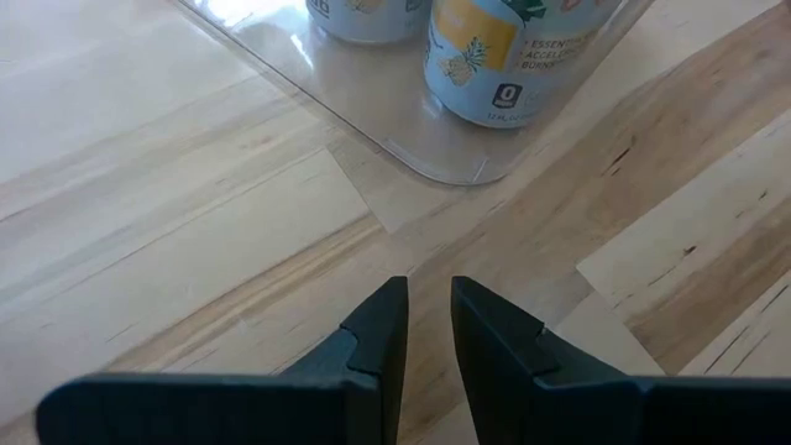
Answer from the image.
How far in the gripper's pointing direction does the pineapple-printed can near <507, 43> lie beyond the fingertips?
(1) 4.4 cm
(2) 2.9 cm
2

Within 4 cm, is the end effector aimed at the pineapple-printed can near <507, 43>?
(1) Yes
(2) No
2

